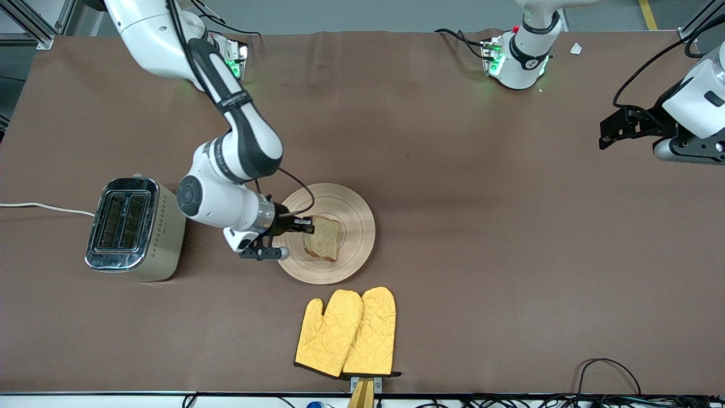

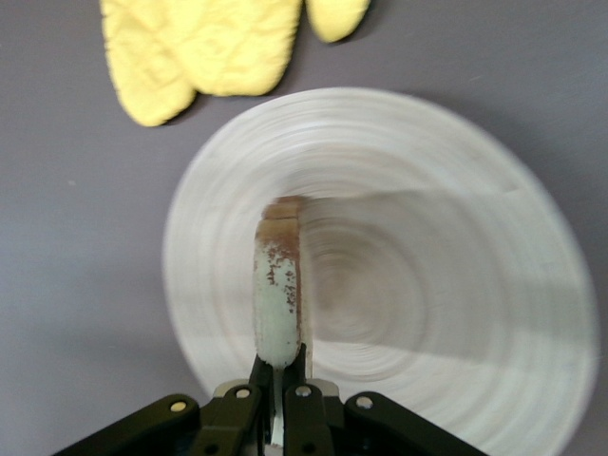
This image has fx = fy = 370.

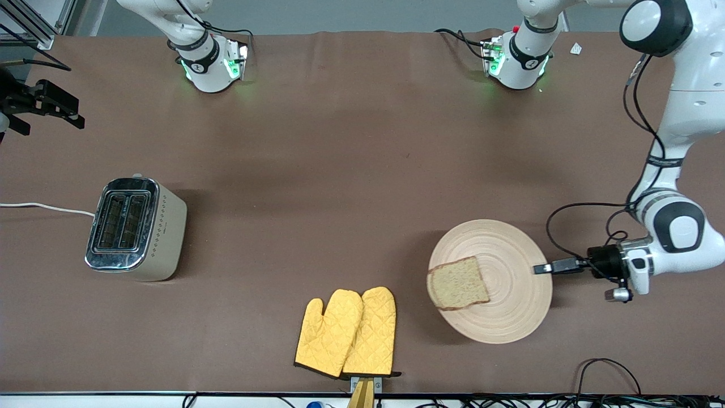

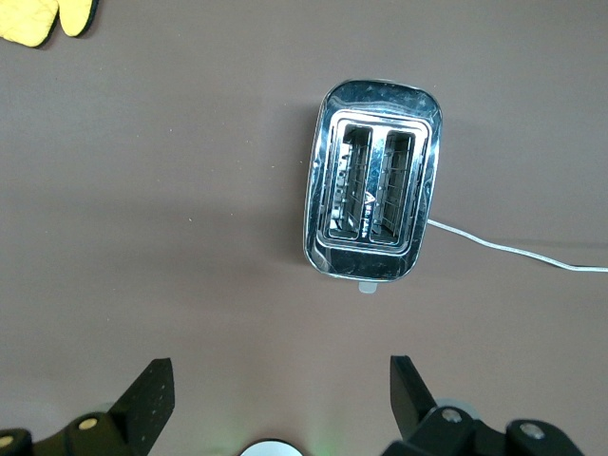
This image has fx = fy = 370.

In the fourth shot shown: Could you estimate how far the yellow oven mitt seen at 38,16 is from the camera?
56.9 centimeters.
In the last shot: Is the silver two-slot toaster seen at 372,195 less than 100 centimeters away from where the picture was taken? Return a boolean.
True
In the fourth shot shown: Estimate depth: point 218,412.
71.1 centimeters.
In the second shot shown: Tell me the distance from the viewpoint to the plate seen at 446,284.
23.9 centimeters.
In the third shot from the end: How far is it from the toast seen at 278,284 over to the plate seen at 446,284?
14.5 centimeters.
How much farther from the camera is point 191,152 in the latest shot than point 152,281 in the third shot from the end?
22.7 centimeters.
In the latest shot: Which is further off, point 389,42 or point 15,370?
Point 15,370.
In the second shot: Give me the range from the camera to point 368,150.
23.0 centimeters.
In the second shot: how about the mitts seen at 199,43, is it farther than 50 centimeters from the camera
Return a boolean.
False
